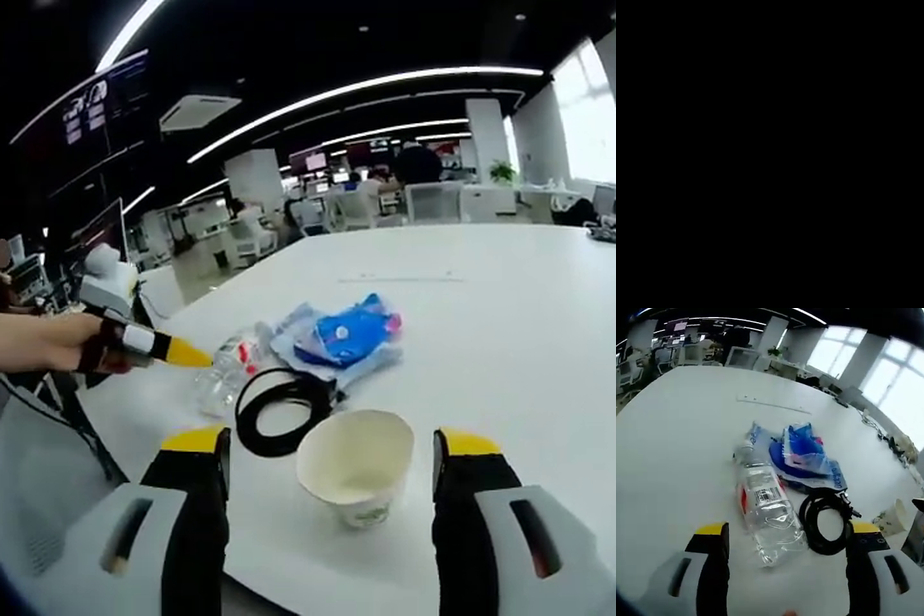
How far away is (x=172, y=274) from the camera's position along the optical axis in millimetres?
2045

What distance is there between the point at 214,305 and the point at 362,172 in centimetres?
315.1

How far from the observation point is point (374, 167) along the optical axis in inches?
122.00

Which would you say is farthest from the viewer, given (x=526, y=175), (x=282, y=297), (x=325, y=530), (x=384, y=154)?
(x=526, y=175)

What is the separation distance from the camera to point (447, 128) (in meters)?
4.262

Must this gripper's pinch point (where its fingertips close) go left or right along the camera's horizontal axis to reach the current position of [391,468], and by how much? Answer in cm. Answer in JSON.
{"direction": "right", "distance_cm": 4.3}

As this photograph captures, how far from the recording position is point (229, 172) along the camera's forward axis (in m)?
5.321

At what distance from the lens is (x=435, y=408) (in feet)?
0.783

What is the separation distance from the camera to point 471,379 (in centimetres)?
25.6

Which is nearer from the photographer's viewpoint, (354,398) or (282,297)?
(354,398)

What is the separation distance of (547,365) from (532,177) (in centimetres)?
585.3

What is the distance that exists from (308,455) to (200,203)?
614.0 centimetres

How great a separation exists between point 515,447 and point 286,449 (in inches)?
8.55

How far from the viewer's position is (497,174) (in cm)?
255.2

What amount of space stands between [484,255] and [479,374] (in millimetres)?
449

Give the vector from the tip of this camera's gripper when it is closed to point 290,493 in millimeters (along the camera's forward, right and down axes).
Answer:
(71, -39, 105)

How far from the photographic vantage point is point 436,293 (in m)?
0.460

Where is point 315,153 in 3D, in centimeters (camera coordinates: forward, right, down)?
(330.3, 6.4, -213.6)

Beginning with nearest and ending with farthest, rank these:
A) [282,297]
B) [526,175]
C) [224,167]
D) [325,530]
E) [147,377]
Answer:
[325,530], [147,377], [282,297], [526,175], [224,167]

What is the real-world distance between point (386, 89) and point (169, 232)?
17.102 ft

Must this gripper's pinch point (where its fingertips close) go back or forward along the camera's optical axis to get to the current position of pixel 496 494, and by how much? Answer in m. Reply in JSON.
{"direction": "back", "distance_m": 0.081}

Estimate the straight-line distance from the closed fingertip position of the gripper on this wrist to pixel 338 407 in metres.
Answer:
0.167

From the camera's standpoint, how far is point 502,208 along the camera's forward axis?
3644mm

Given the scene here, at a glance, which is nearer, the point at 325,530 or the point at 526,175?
the point at 325,530

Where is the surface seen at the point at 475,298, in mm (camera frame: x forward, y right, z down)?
(405, 289, -18)

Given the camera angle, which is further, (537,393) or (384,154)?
(384,154)

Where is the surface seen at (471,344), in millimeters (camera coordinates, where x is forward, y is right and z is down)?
(307, 214, 48)
